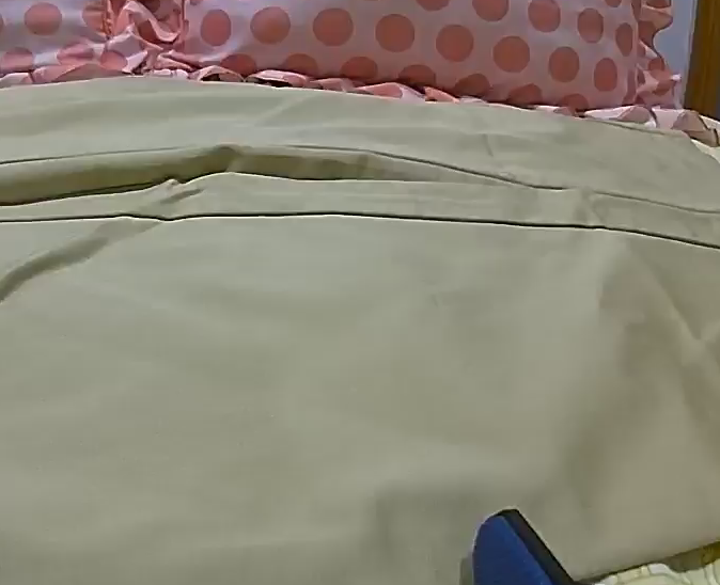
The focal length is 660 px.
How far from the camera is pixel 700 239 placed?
0.249m

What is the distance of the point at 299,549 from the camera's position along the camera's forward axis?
0.339ft

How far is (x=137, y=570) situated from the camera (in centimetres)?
9.5

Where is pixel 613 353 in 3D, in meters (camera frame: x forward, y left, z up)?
(0.160, -0.066, -0.014)

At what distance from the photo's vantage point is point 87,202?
0.220 meters

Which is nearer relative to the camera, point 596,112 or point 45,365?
point 45,365

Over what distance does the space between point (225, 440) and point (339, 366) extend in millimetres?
36

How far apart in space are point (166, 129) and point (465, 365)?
0.574ft

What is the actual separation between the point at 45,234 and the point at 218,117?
106mm

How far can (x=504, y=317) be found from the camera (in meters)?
0.174

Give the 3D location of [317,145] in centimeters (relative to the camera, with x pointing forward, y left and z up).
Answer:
(25.3, 1.5, 5.7)

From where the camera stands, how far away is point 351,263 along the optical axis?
0.196m

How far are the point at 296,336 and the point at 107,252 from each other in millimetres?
71

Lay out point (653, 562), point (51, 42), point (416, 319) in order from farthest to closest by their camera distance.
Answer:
point (51, 42) → point (416, 319) → point (653, 562)

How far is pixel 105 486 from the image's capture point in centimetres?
11.0

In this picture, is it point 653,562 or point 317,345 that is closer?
point 653,562

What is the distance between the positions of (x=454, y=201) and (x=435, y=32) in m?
0.231

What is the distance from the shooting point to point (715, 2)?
2.730 ft

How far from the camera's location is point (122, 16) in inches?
16.97

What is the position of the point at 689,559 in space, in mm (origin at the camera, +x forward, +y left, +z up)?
(115, -71, -52)

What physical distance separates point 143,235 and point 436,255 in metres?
0.093

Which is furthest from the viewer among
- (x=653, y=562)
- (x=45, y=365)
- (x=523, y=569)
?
(x=45, y=365)

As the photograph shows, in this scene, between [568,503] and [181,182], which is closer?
[568,503]
